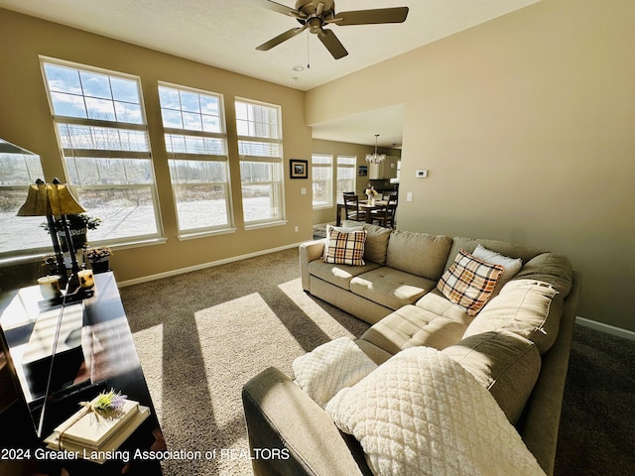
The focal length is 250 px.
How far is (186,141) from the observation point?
364 centimetres

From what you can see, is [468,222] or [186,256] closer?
[468,222]

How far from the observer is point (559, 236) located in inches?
97.1

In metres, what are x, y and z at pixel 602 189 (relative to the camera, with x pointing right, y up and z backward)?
(2.49, 0.42, -2.20)

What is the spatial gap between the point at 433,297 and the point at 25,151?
3.08m

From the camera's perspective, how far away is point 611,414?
4.98 ft

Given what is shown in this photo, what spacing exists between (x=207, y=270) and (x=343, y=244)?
2.36 m

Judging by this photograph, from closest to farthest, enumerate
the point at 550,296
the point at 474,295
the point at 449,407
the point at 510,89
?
the point at 449,407, the point at 550,296, the point at 474,295, the point at 510,89

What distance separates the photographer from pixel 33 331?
109 centimetres

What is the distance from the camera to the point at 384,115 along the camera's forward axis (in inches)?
168

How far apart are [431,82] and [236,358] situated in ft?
12.1

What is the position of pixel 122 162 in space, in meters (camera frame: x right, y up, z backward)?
(-2.48, 0.97, -3.20)

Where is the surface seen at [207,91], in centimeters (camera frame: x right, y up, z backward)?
(-161, 215, -370)

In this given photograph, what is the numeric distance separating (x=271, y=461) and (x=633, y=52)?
359 centimetres

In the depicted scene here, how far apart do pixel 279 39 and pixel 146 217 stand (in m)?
2.79

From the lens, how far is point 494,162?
9.07 feet

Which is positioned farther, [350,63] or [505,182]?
[350,63]

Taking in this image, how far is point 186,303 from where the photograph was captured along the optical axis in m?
2.87

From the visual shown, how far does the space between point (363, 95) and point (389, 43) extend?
84 centimetres

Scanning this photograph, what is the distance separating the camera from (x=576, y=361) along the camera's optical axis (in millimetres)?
1943

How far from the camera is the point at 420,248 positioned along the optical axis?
2434 mm

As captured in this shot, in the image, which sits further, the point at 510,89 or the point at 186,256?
the point at 186,256

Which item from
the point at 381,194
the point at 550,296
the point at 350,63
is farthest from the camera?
the point at 381,194
